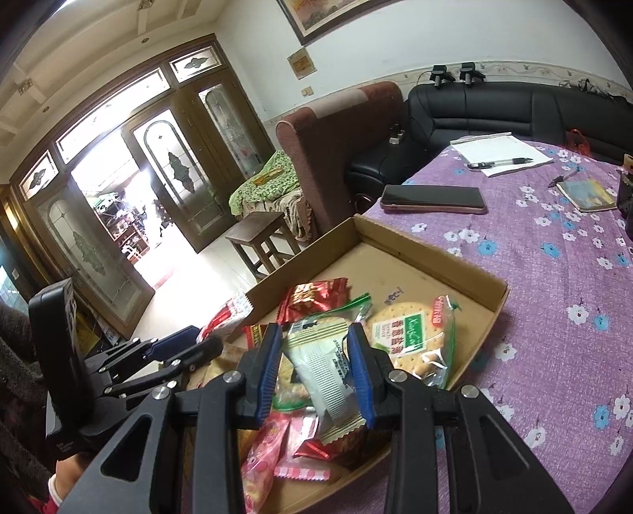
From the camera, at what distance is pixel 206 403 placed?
6.0cm

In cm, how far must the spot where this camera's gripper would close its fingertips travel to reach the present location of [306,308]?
10.9

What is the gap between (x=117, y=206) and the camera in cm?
275.7

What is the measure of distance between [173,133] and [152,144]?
0.946ft

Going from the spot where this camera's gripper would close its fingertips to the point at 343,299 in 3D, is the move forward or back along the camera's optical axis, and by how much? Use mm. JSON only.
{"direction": "forward", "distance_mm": 111}

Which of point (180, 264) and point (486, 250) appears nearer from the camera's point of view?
point (486, 250)

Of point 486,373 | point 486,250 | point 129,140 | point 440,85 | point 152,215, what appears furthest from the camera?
point 152,215

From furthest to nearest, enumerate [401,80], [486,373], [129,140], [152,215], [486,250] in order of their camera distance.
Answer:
[152,215]
[129,140]
[401,80]
[486,250]
[486,373]

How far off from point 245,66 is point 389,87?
2.104m

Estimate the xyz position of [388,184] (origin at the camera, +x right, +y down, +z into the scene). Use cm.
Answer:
(36.7, -40.9, 112.9)

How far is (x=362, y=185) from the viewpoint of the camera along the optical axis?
1.260 metres

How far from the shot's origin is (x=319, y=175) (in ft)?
4.072

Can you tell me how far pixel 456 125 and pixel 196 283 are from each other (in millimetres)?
2460

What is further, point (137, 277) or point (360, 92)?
point (137, 277)

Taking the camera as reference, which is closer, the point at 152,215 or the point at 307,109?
the point at 307,109

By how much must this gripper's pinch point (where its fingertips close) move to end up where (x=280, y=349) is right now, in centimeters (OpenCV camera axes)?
(-1.7, 0.2, -2.2)

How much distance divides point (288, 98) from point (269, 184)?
45.82 inches

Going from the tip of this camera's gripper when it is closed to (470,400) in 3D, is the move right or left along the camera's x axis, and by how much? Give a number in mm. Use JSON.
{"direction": "right", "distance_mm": 49}

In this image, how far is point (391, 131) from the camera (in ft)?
4.350

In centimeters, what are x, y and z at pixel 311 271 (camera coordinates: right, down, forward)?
(-0.4, 0.7, 29.1)

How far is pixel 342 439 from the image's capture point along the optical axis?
0.380 ft

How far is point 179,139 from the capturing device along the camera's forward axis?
7.416 feet

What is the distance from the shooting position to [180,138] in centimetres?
226.4

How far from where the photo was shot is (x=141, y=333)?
1929 mm

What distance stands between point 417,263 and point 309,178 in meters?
1.134

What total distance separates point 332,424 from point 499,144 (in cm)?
59.4

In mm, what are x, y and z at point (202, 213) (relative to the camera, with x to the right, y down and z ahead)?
(-1391, -646, 2737)
